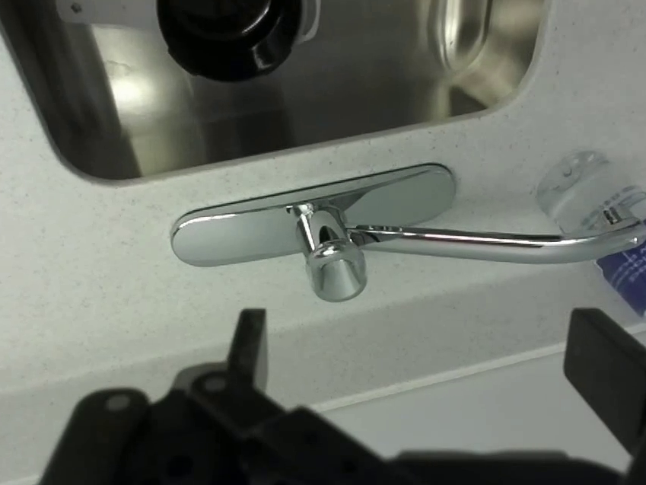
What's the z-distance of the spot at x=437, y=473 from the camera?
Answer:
Relative to the camera, the spot at x=437, y=473 sits at a depth of 9.2 cm.
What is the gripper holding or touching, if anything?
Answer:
Nothing visible
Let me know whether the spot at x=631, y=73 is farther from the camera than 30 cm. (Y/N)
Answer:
Y
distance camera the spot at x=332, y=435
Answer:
The spot at x=332, y=435 has a depth from the camera of 9.2 cm.
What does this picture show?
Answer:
A robot gripper is above a pale speckled countertop with a chrome faucet, a stainless steel sink and a clear bottle with a blue label.
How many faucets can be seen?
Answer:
One
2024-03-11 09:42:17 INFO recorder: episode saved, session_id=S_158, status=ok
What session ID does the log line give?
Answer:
S_158
